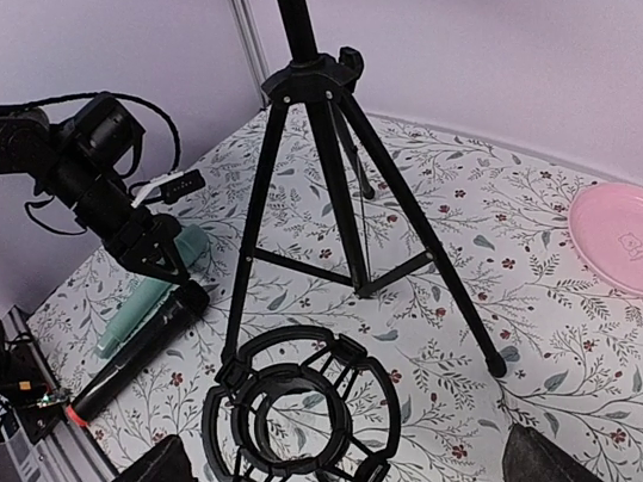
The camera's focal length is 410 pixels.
> Depth reading at the round pink plate located at <635, 239>? (Unit: millimetres) A rough figure will do.
424 mm.
> Depth reading at the point at <300, 297>? (Unit: millimetres) A rough figure will do.
496 mm.
> Depth reading at the point at <203, 382>? (Unit: millimetres) A rough figure will do.
440 mm.
